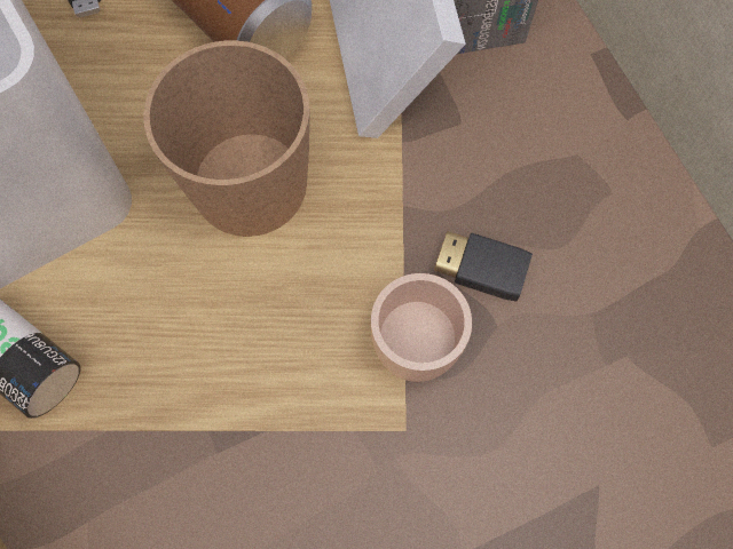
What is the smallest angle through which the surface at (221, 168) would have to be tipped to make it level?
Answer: 0°
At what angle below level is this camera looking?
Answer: 71°
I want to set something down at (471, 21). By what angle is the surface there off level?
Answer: 90°
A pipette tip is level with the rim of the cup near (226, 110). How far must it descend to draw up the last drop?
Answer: 2.8 in
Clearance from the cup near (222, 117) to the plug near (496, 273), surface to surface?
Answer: 3.0 in
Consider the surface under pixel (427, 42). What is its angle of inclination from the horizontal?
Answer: 61°
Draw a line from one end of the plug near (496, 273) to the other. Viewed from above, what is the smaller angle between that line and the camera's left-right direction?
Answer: 19°
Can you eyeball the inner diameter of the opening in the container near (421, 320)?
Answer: 1.5 in
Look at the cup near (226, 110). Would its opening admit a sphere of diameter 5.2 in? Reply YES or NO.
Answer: NO
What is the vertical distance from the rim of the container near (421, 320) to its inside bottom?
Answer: 1.2 in
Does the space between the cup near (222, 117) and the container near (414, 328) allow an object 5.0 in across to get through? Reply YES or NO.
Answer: NO
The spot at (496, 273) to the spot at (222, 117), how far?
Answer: 6.4 in
